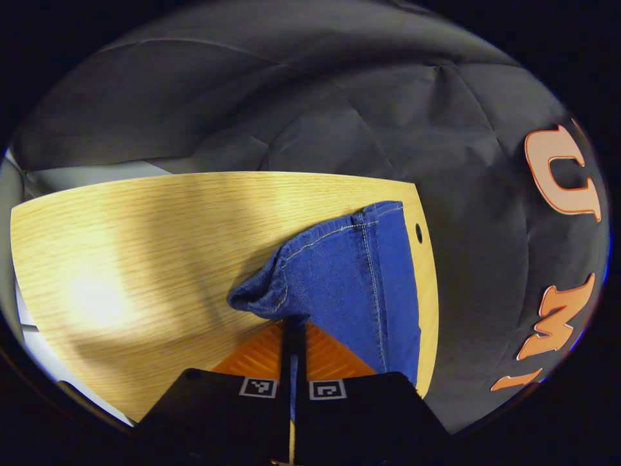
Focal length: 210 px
distance from camera to the spot at <180, 297>: 97 mm
the spot at <402, 115> depth value: 482 mm
measured distance the spot at <402, 115> to the spot at <470, 198>: 337 mm
depth of the spot at <240, 288>: 121 mm
farther one between the spot at <470, 198> and the spot at <330, 253>: The spot at <470, 198>
distance from the spot at <240, 288> to the spot at <330, 253>: 95 mm
spatial distance the spot at <180, 297> to the spot at <183, 148>: 807 mm
the spot at <183, 148> camera depth: 641 mm
